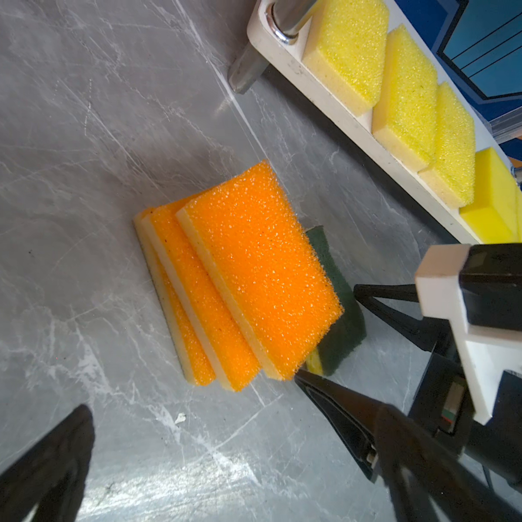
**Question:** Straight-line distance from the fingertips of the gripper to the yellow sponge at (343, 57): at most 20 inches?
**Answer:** yes

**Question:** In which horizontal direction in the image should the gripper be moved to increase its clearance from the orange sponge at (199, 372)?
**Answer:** right

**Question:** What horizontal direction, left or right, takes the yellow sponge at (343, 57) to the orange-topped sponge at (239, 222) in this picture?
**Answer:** left

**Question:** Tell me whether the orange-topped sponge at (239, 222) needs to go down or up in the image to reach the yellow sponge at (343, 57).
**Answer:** up

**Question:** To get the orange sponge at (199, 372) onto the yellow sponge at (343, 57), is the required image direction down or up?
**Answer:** up

